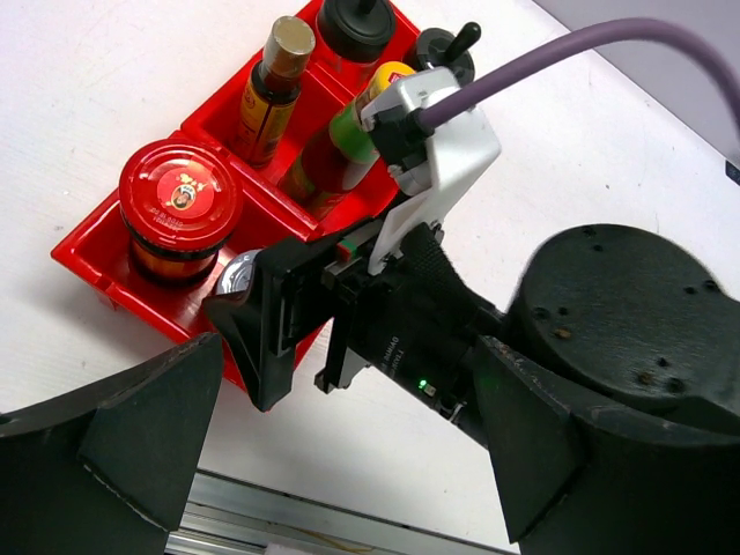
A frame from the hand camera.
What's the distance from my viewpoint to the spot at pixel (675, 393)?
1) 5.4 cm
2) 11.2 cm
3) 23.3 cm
2
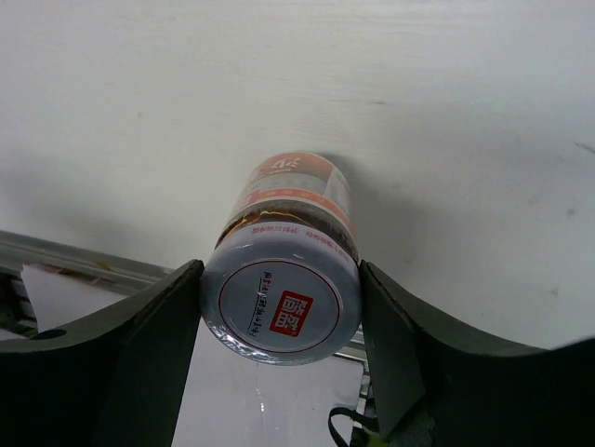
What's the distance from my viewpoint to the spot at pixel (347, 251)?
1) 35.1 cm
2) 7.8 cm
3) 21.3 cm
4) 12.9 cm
4
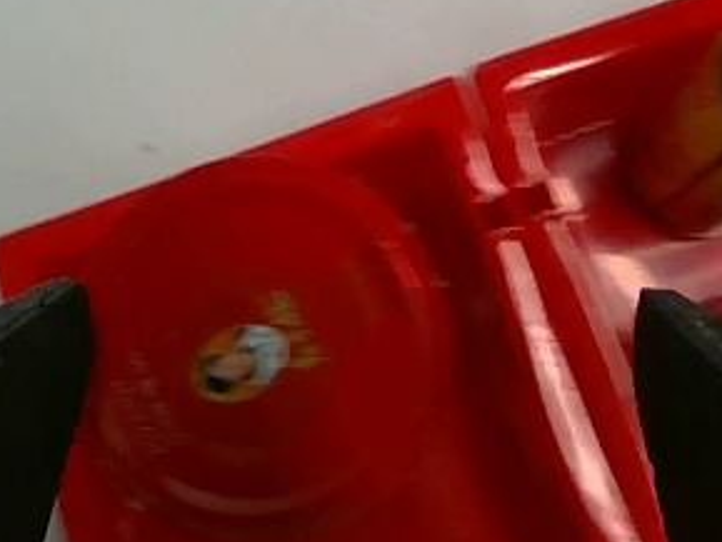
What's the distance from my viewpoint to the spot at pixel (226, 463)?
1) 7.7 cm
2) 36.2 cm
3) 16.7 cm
3
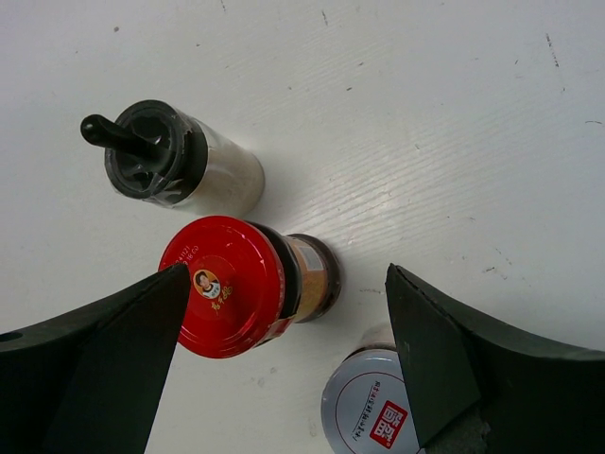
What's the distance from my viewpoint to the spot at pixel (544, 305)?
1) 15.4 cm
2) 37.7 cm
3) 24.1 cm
3
